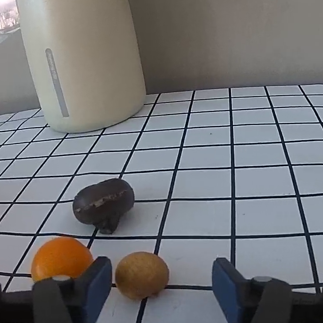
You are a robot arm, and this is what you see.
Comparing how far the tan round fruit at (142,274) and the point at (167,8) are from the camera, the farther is the point at (167,8).
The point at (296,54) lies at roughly 407 mm from the camera.
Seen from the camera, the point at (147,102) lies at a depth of 420 mm.
